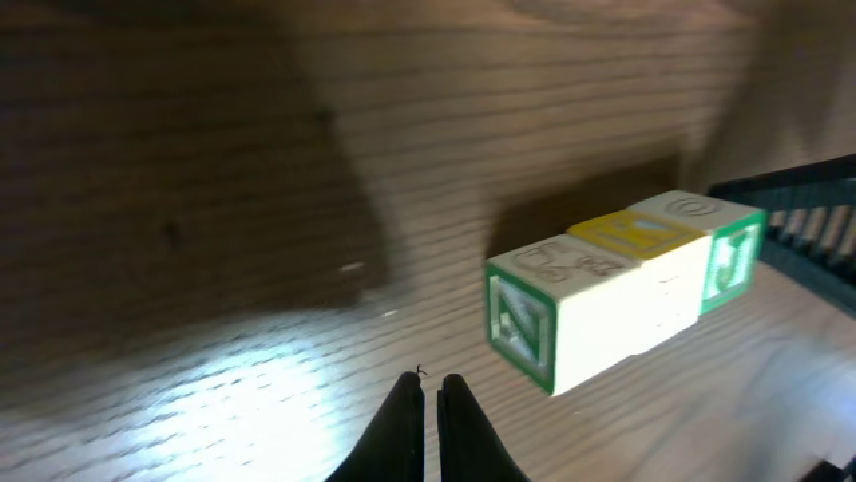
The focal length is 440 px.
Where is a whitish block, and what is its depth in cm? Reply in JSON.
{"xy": [732, 222], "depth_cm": 13.0}
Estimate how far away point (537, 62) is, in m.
0.115
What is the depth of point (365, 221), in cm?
10.3
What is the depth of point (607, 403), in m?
0.185
